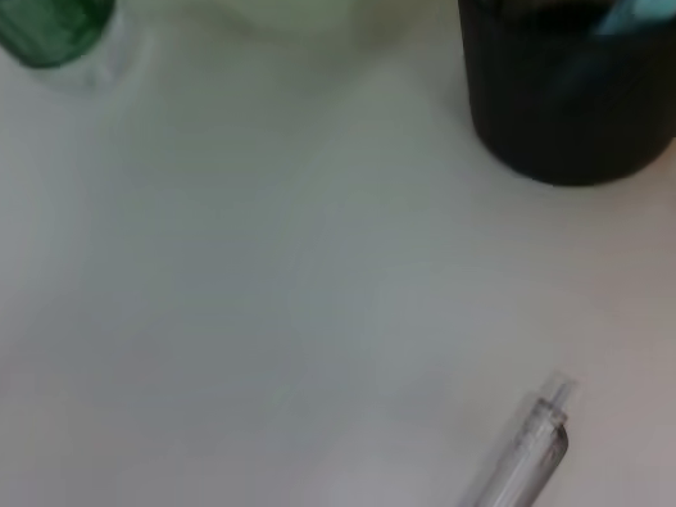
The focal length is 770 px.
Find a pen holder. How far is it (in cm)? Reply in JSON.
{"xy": [575, 105], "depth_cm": 24.9}
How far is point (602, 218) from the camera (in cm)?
28.9
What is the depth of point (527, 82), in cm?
24.6
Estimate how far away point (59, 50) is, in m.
0.36
